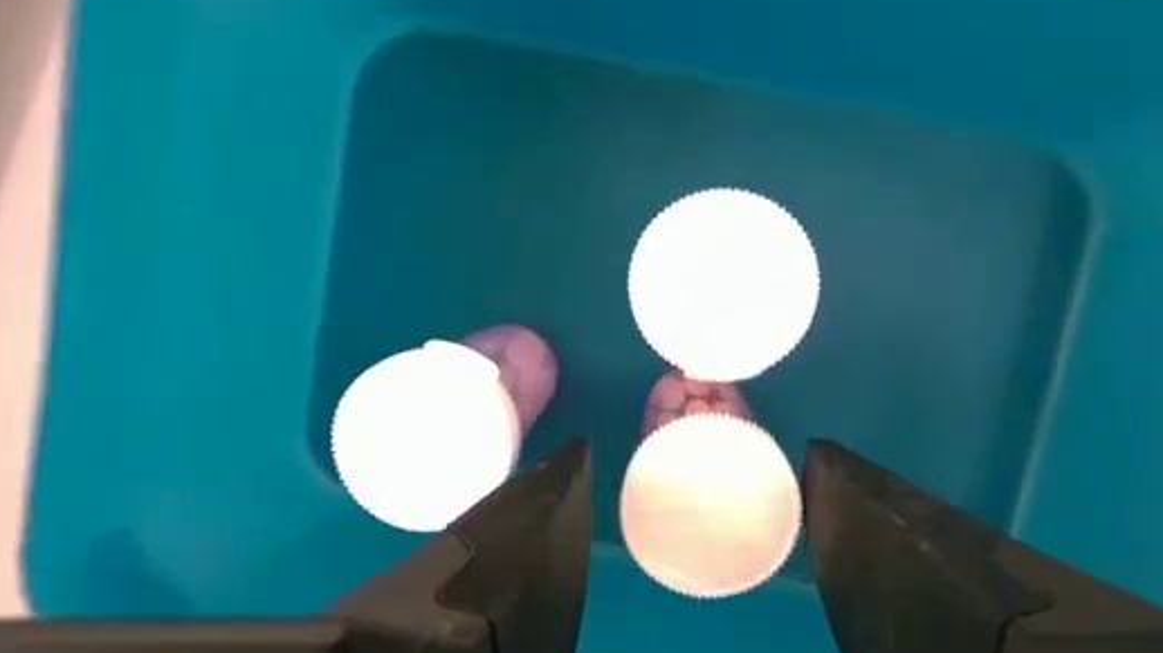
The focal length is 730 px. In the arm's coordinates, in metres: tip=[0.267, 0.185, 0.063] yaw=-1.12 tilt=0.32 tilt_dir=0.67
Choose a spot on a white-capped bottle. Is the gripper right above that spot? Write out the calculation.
White-capped bottle: at (710, 506)
Going straight down, the gripper lands at: (700, 467)
Offset right in the image ~ 0.001 m
Offset up in the image ~ -0.004 m
Image right, in the arm's axes = (cos(yaw), sin(yaw)) = (cos(-1.12), sin(-1.12)) = (0.436, -0.900)
Image up, in the arm's axes = (-sin(yaw), cos(yaw)) = (0.900, 0.436)
Move = offset right * image right + offset up * image up = 0.001 * (0.436, -0.900) + (-0.004) * (0.900, 0.436) = (-0.003, -0.003) m
Target = tip + move = (0.267, 0.185) + (-0.003, -0.003) = (0.264, 0.182) m
Distance to move = sqrt((-0.003)**2 + (-0.003)**2) = 0.004 m
Lined up (within 0.02 m)? 0.004 < 0.02, so yes
